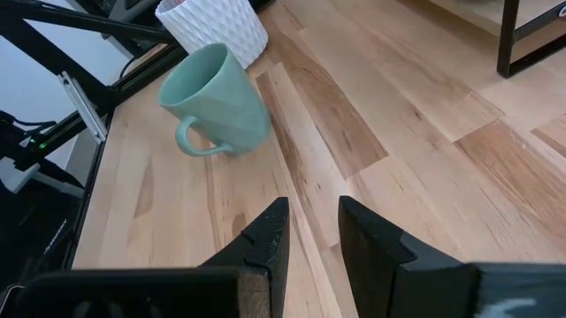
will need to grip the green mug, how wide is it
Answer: 8 centimetres
